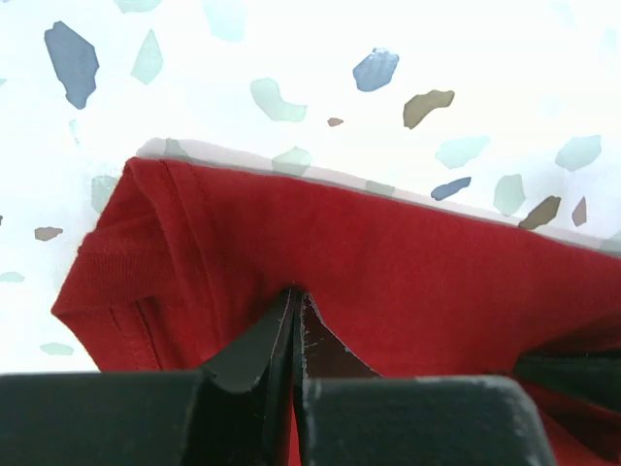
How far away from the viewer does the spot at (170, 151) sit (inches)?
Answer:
approx. 4.8 inches
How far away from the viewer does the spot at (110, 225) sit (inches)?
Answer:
approx. 4.8 inches
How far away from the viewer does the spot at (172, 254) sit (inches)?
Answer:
approx. 4.8 inches
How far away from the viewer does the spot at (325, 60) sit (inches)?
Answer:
approx. 4.6 inches
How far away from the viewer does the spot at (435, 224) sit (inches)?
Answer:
approx. 5.7 inches
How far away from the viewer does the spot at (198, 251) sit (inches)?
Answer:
approx. 4.9 inches
